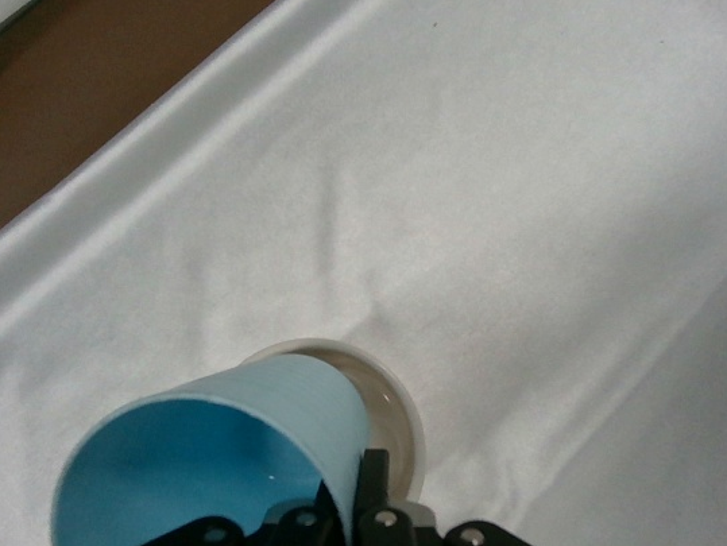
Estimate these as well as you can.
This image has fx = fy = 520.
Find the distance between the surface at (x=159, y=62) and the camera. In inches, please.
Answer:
14.4 inches
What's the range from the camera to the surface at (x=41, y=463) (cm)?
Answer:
30.5 centimeters
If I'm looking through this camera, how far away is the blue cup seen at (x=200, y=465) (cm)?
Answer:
18.2 centimeters
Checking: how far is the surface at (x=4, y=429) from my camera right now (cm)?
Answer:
31.2 centimeters
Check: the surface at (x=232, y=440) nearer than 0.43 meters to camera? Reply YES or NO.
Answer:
YES
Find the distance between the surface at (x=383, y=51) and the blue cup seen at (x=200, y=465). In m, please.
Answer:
0.283 meters
